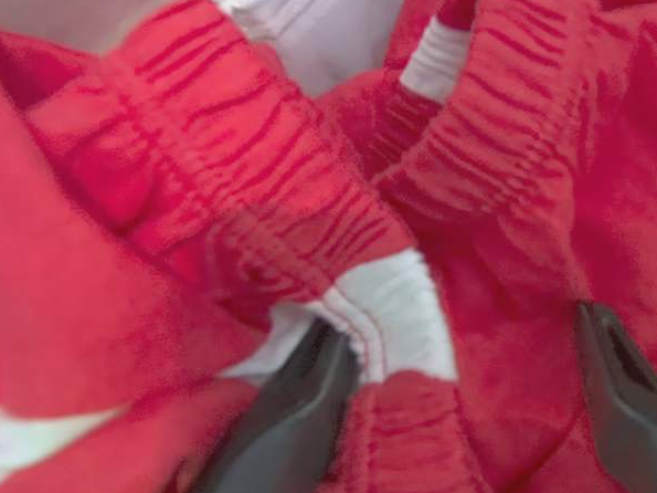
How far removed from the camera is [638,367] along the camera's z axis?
0.079 metres

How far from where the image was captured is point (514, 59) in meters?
0.087

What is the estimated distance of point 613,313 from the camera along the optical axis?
0.092 meters

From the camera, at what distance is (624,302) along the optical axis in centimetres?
9.4

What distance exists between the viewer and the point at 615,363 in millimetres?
82
